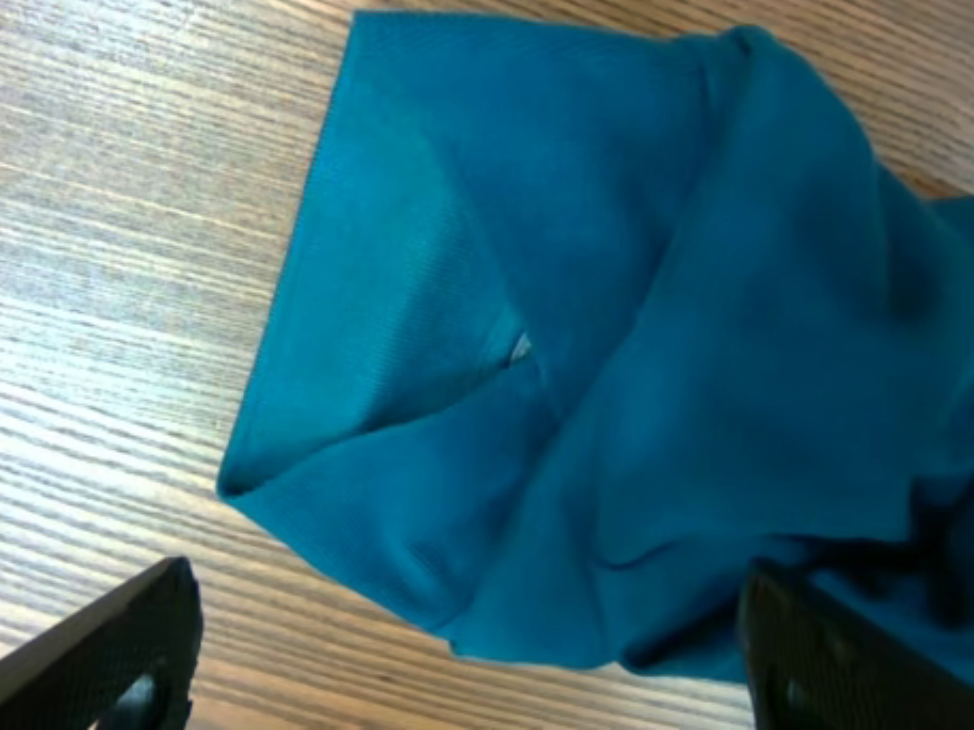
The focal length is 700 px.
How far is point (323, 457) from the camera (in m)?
0.201
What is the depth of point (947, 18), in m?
0.174
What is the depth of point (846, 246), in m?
0.178
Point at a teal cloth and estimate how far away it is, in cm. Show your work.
Location: (652, 359)
Opposite edges: (679, 672), (756, 28)
Size in pixels = sqrt((756 - 679)^2 + (672 - 28)^2) = 649 px
Real size ≈ 19.0 cm
Depth = focal length * real size / size in pixels = 700 * 19.0 / 649 = 20.5 cm
